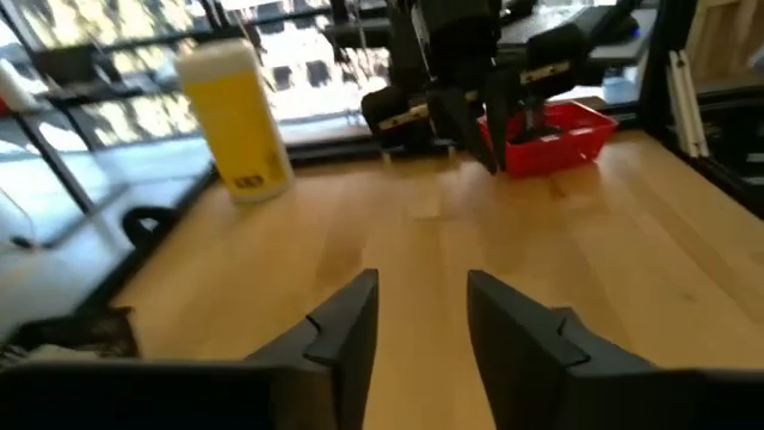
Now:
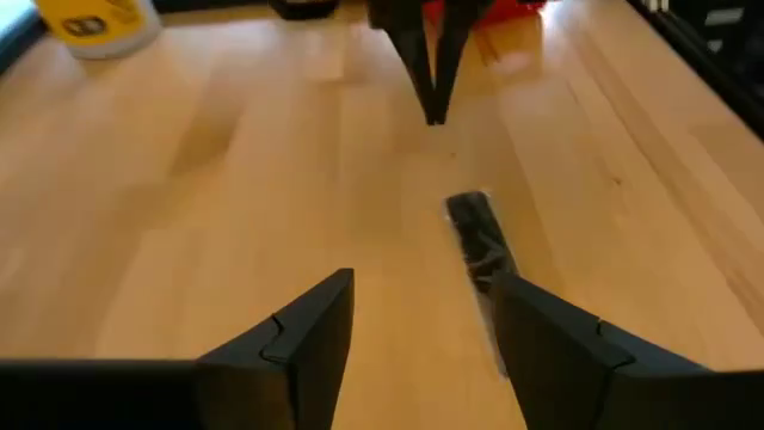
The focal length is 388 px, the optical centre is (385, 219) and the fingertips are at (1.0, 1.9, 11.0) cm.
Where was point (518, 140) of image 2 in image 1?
[594, 264]
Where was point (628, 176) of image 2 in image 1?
[697, 293]
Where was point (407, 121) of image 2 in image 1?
[496, 248]
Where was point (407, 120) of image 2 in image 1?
[496, 247]
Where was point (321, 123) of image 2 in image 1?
[427, 251]
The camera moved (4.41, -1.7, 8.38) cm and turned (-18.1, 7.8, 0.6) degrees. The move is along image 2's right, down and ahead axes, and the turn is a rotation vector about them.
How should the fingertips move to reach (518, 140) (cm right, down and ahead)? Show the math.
In image 1: (594, 264)
Lens distortion: small, but the parallax is too slight for a reliable depth
Estimated depth: about 31.3 cm
Right of the camera = (x - centre x) * depth / focal length = (518 - 385) * 31.3 / 388 = 10.7 cm
Down from the camera = (y - centre y) * depth / focal length = (140 - 219) * 31.3 / 388 = -6.4 cm
From the fingertips = (right, down, depth) - fingertips = (10.7, -6.4, 31.3) - (1.0, 1.9, 11.0) = (9.7, -8.3, 20.3) cm
Would the fingertips close on that exact spot? no
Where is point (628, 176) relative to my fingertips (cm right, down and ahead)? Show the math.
In image 1: (697, 293)
Lens distortion: small, but the parallax is too slight for a reliable depth
Estimated depth: about 28.3 cm
Right of the camera: about 17.9 cm
Down from the camera: about -3.2 cm
From the fingertips = (right, down, depth) - fingertips = (17.9, -3.2, 28.3) - (1.0, 1.9, 11.0) = (16.9, -5.1, 17.3) cm
Would the fingertips close on that exact spot? no
